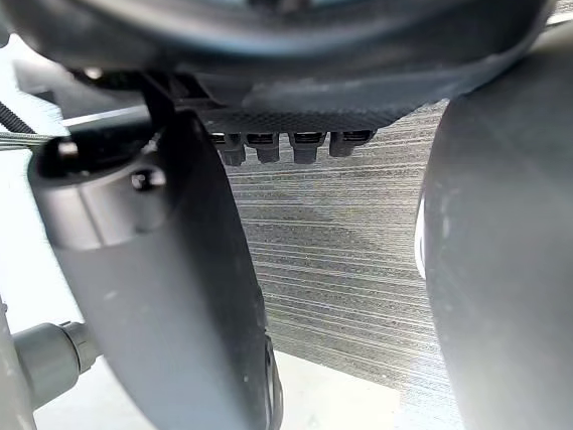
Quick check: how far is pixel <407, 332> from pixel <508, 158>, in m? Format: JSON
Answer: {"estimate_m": 0.643}
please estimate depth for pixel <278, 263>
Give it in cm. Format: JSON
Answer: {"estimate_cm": 73.3}
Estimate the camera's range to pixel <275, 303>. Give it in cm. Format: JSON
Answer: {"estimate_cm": 75.9}
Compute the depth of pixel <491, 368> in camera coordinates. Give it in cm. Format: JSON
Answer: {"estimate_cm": 8.0}
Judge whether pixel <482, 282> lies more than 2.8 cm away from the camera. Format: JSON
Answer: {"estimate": true}
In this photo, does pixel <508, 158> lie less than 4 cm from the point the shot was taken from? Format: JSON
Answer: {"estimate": false}
